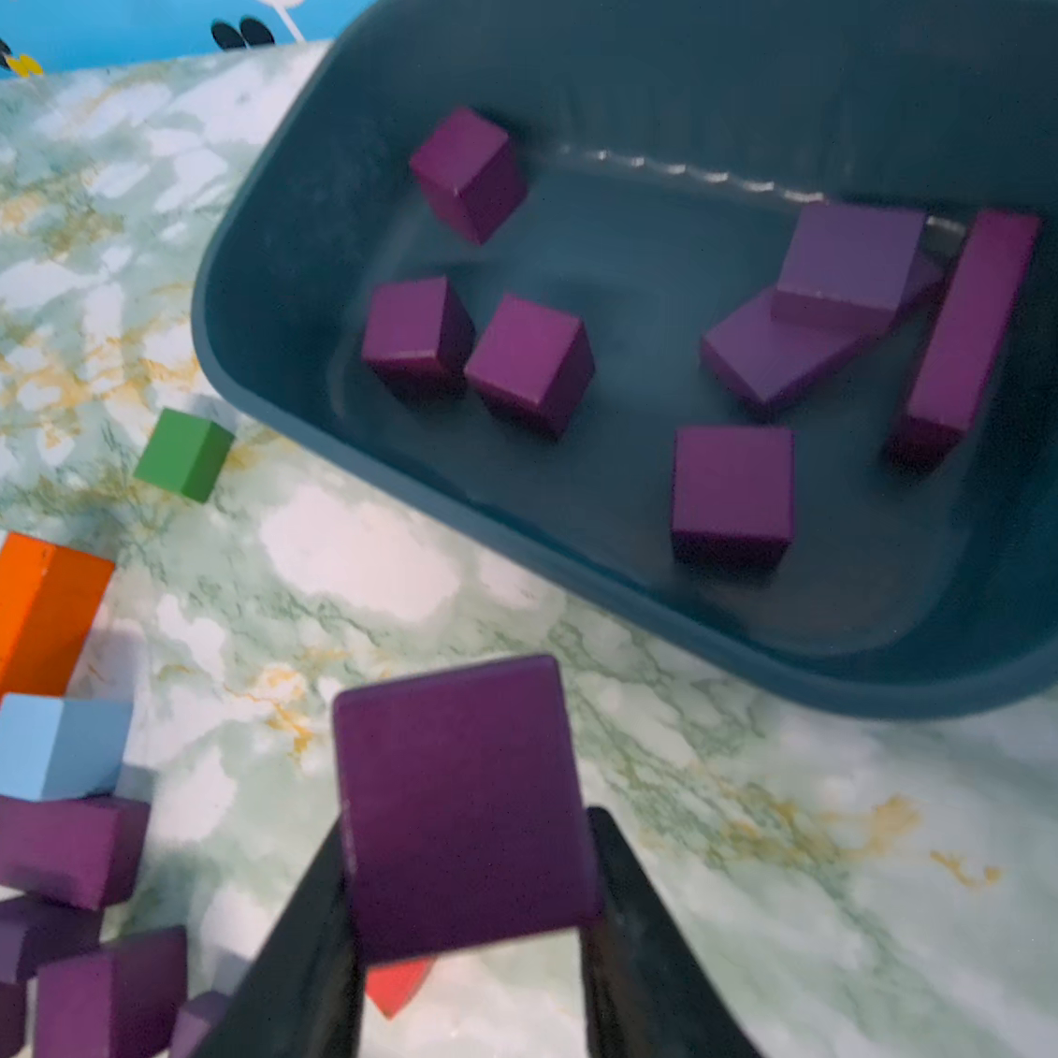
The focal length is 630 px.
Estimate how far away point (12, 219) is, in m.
0.37
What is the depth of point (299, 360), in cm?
23.9
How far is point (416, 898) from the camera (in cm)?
7.3
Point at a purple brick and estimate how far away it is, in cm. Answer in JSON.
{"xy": [735, 464], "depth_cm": 16.5}
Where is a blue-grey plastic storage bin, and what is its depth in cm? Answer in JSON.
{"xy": [698, 94], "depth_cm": 20.2}
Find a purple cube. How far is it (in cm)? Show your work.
Position in the image: (467, 842)
Endpoints: (342, 832), (578, 785)
Apparent span = √((578 - 342)² + (832 - 785)²) = 241 px
Actual span ≈ 2.9 cm
Depth = focal length × actual span / apparent span = 630 × 2.9 / 241 = 7.6 cm
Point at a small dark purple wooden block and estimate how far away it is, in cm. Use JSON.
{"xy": [529, 370], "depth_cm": 19.4}
